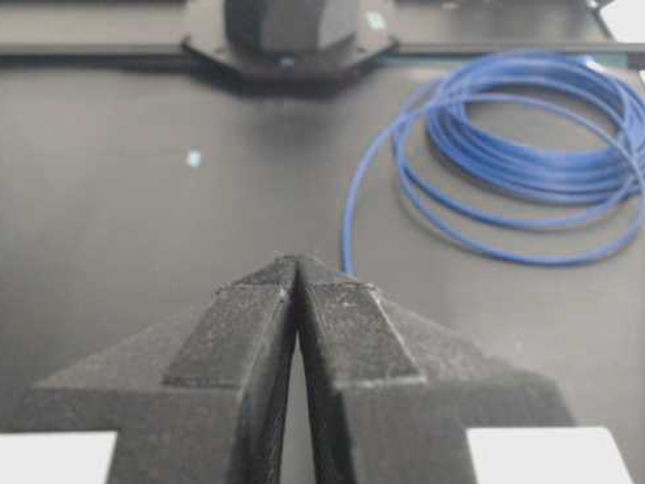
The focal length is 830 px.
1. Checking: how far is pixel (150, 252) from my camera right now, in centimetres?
It's 53.9 centimetres away.
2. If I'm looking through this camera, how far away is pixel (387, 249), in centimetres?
Roughly 54.6 centimetres from the viewpoint.
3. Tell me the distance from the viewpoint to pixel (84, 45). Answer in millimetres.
757 millimetres.
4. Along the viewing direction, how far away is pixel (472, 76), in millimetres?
The depth is 691 millimetres.
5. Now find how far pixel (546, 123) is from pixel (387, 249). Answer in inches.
My estimate is 8.5 inches.
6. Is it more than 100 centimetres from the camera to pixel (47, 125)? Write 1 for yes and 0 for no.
0
